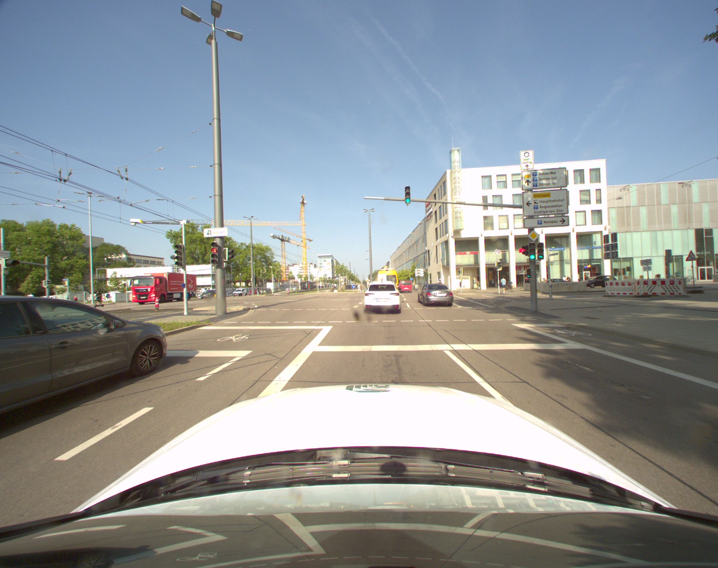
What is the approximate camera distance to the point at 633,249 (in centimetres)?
4799

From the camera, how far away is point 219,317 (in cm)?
1223

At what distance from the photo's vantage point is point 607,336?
7208mm

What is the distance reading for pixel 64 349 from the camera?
328 cm

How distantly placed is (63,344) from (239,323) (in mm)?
7225

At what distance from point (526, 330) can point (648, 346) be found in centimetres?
263

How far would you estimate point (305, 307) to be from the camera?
55.4 ft

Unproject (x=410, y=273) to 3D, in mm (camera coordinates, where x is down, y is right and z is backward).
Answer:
(-2303, 12761, -73978)

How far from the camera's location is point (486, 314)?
12.4 m

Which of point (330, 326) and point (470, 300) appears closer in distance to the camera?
point (330, 326)

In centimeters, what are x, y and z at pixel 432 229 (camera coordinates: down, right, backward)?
(-1137, 1501, -5860)

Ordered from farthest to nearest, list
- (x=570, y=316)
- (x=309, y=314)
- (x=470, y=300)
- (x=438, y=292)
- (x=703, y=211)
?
(x=703, y=211) > (x=470, y=300) > (x=438, y=292) > (x=309, y=314) > (x=570, y=316)

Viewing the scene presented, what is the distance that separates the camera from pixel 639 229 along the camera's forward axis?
4778 cm

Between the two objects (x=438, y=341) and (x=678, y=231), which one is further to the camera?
(x=678, y=231)

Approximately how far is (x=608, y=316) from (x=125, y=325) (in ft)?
46.9

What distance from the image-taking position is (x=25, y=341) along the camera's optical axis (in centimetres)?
302

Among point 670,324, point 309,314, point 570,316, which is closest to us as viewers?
point 670,324

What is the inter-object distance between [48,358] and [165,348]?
1.88 metres

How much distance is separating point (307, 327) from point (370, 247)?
40.2m

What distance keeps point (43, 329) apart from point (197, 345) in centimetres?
377

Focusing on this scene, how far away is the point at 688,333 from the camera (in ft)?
21.7

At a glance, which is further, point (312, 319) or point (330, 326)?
point (312, 319)

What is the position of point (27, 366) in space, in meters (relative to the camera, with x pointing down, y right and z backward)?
(0.92, -3.72, -2.97)
